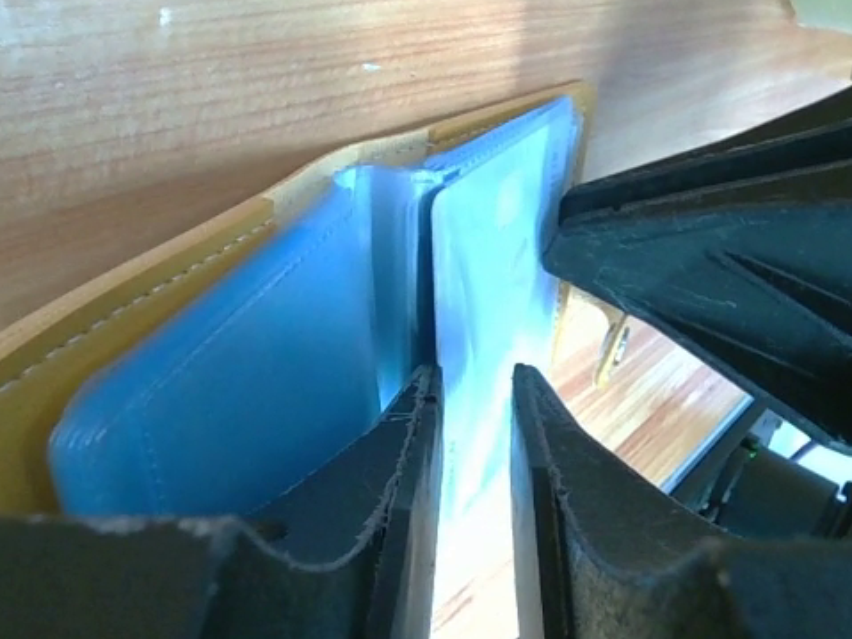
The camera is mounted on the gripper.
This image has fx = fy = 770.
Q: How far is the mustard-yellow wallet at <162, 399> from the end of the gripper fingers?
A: 6.6 cm
